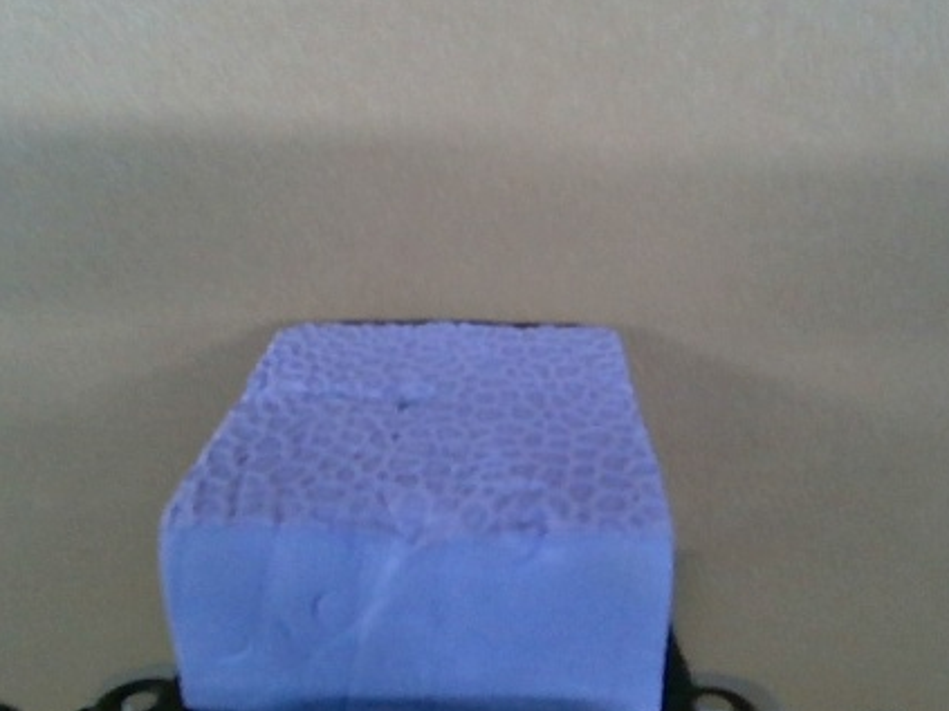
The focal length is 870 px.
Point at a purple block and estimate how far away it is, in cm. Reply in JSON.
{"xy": [420, 516], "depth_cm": 10.1}
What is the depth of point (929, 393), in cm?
15.3
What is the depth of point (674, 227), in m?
0.15
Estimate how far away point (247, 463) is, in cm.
10.9
